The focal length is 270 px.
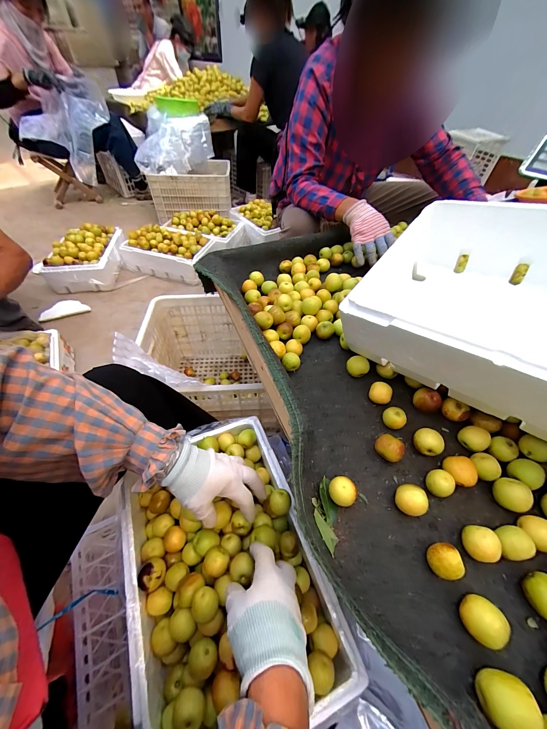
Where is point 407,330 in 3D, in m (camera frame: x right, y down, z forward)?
(0.158, -0.040, 0.313)

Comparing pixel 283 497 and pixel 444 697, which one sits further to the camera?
pixel 283 497

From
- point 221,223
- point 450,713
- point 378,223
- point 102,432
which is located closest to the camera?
point 450,713

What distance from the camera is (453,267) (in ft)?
1.486

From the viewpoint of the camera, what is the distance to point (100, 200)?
7.286ft

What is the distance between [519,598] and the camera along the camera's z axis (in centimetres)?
27.3

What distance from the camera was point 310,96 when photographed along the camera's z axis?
0.632 metres

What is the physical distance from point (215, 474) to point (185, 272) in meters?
1.173

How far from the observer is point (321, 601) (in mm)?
384

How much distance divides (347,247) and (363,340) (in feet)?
1.299

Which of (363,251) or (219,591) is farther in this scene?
(363,251)

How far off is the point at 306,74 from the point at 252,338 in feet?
2.195

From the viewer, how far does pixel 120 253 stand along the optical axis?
52.83 inches

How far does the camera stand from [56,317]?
1.173 m

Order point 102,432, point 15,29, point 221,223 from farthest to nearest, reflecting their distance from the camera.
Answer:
point 15,29 → point 221,223 → point 102,432

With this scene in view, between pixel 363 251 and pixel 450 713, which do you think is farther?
pixel 363 251

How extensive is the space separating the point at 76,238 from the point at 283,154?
3.746 feet

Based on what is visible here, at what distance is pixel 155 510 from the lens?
43.7 cm

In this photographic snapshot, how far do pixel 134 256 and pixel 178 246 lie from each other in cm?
22.8

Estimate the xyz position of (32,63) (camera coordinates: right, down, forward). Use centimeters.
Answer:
(-150.2, -188.0, 166.7)

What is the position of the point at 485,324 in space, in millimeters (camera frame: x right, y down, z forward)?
(368, -70, 464)

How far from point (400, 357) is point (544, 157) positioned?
4.510ft

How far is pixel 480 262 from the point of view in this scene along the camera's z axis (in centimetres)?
42.6
